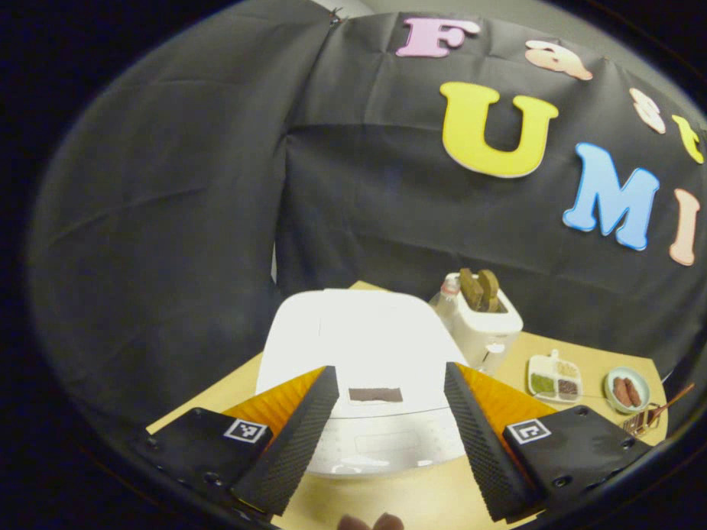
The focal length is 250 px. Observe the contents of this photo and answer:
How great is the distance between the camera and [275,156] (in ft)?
2.628

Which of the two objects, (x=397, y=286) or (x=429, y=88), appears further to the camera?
(x=397, y=286)

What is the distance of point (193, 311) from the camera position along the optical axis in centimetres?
69.0

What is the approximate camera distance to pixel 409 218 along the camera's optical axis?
0.731 metres

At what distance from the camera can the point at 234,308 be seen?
84.6cm

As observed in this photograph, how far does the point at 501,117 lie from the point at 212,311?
3.832 ft

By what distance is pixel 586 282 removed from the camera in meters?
0.526

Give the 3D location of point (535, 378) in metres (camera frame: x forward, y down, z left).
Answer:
(0.401, 0.313, -0.419)

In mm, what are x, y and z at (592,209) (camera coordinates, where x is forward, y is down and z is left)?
(443, -198, -697)

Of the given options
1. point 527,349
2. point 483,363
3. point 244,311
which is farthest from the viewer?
point 244,311

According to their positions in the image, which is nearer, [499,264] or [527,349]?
[527,349]

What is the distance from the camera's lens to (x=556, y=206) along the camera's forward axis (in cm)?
51.0

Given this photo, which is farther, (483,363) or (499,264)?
(499,264)

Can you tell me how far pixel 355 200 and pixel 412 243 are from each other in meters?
0.250

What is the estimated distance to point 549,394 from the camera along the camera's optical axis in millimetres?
344

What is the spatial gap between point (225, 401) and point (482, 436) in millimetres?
477

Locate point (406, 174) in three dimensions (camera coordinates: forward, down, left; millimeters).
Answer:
(681, -313, -151)

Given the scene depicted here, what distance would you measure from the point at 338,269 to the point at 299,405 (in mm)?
825

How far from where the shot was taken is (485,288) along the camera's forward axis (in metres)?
0.460

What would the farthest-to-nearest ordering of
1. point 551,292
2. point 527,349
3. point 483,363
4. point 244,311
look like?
point 244,311 → point 551,292 → point 527,349 → point 483,363

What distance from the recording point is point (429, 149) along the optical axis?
2.024 feet

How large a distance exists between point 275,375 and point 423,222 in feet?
2.104

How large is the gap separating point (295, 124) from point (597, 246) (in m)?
1.158
